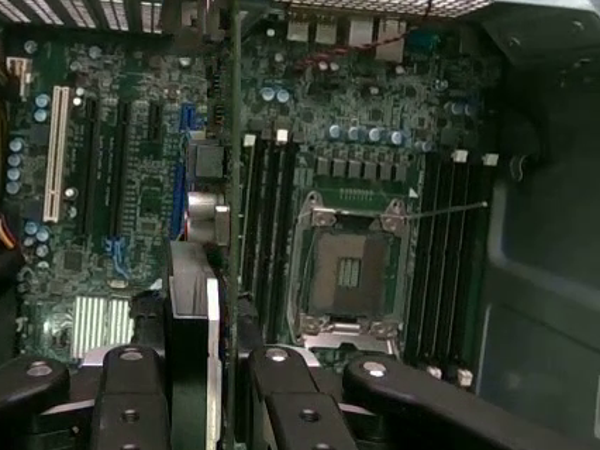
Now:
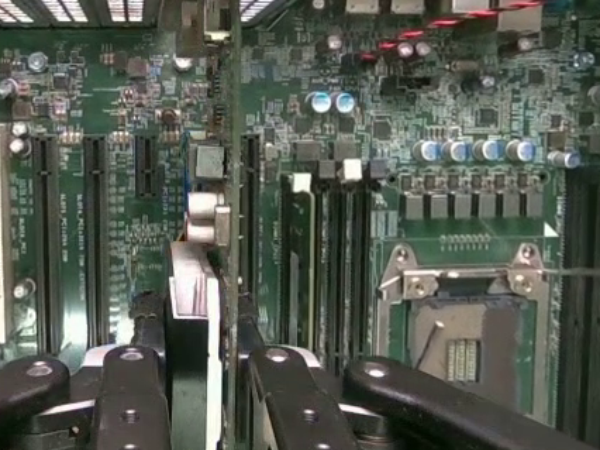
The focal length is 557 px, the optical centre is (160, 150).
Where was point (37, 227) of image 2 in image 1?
[84, 155]
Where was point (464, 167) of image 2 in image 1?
[358, 145]
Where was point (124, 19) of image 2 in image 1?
[150, 31]
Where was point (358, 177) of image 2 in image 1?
[285, 140]
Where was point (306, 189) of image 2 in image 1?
[251, 144]
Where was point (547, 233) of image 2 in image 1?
[411, 194]
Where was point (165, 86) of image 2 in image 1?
[172, 75]
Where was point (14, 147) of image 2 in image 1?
[76, 102]
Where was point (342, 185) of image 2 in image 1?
[276, 146]
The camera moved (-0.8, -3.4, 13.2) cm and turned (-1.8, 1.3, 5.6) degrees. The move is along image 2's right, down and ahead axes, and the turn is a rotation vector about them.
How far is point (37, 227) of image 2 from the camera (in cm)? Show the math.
In image 1: (84, 155)
Lens distortion: small
Corrected for the turn = (84, 155) rotated by (1.8, -1.3, -5.6) degrees = (71, 146)
Shift in y = 146 − 227 = -81 px
Pixels from centre = 146 − 150 = -4 px
Depth = (focal length × move down − pixels from centre × move ahead) ÷ shift = (557 × (-3.4) − (-4) × 13.2) ÷ (-81) = (-1893.8 − (-52.8)) ÷ (-81) = -1841 ÷ (-81) = 22.7 cm
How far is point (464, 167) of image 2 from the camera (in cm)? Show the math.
In image 1: (358, 145)
Lens distortion: small
Corrected for the turn = (358, 145) rotated by (1.8, -1.3, -5.6) degrees = (342, 109)
Shift in x = 342 − 464 = -122 px
Pixels from centre = 342 − 160 = 182 px
Depth = (focal length × move right − pixels from centre × move ahead) ÷ shift = (557 × (-0.8) − 182 × 13.2) ÷ (-122) = (-445.6 − 2402.4) ÷ (-122) = -2848 ÷ (-122) = 23.3 cm
